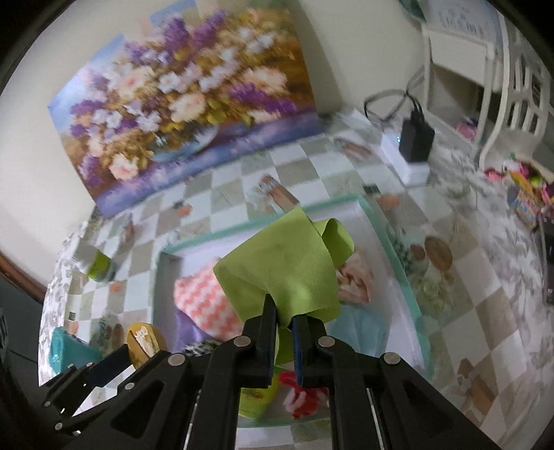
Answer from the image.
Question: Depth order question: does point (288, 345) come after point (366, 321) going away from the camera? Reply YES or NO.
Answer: NO

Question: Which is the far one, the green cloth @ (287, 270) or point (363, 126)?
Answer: point (363, 126)

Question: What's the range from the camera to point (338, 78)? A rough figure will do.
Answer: around 38 cm

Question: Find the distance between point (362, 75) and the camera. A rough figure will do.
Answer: around 37 cm

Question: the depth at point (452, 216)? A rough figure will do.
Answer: around 24 cm

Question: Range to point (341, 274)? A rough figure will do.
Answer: around 20 cm

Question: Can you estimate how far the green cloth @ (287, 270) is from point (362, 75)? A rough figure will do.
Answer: around 54 cm

